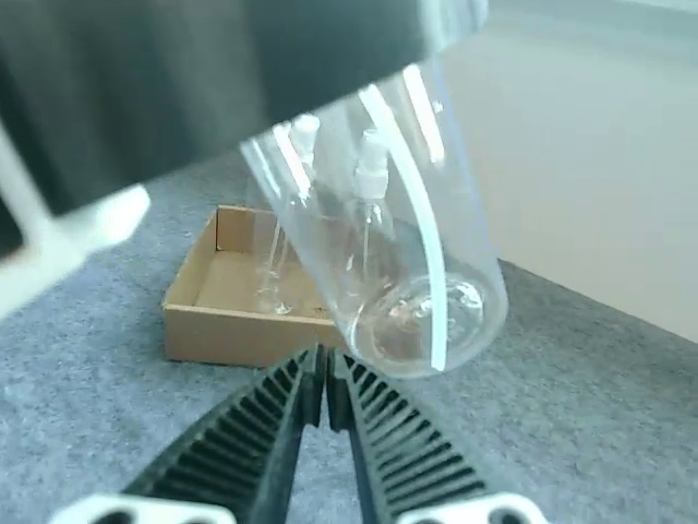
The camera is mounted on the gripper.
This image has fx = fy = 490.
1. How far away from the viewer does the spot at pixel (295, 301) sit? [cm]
36.8
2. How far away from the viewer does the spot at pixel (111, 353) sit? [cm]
29.5
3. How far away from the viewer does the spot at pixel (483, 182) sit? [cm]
48.0
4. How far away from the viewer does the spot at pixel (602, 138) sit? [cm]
40.6
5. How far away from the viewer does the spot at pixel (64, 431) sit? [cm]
24.3
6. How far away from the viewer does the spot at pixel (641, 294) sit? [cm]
41.9
